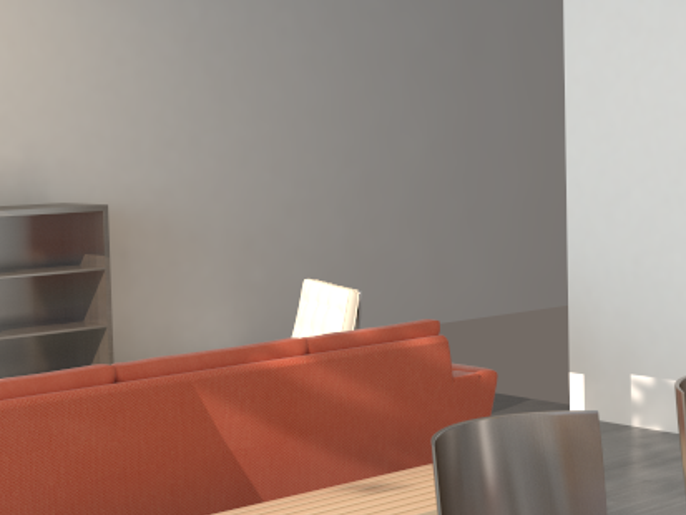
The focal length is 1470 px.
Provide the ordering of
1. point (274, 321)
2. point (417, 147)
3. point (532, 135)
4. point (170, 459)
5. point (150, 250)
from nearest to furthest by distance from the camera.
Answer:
point (170, 459) → point (150, 250) → point (274, 321) → point (417, 147) → point (532, 135)

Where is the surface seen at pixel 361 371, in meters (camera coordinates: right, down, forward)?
(0.07, 0.41, 5.28)

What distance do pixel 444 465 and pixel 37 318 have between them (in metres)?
7.12

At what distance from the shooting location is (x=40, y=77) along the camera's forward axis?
9.79 metres

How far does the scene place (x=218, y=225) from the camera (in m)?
10.7

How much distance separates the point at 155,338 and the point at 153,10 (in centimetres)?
228

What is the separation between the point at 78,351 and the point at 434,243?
350 cm

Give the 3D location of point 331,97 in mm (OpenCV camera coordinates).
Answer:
(-86, -1231, 11331)

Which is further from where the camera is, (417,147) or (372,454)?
(417,147)

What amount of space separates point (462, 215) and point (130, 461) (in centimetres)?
780

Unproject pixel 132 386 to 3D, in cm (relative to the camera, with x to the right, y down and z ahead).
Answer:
(-66, 40, 468)

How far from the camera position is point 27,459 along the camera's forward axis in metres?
4.49

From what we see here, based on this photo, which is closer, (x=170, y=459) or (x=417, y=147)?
(x=170, y=459)

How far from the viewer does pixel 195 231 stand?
10611mm

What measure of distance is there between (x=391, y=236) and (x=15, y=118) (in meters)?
3.34

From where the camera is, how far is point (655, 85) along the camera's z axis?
7.42 m

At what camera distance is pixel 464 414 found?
5.68 metres

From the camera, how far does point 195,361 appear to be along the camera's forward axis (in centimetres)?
492

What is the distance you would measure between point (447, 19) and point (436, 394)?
275 inches

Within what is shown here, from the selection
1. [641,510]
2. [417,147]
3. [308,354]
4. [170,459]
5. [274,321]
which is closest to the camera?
[170,459]

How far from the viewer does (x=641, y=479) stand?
6521mm

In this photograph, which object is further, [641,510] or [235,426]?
[641,510]

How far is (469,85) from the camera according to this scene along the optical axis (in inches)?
483
